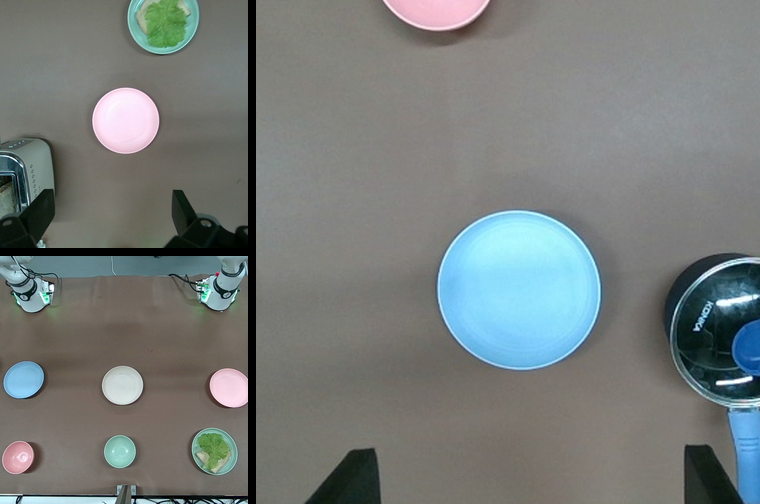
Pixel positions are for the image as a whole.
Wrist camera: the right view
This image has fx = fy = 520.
the blue plate near (x=519, y=290) breadth - 0.200 m
the blue plate near (x=519, y=290) depth - 0.652 m
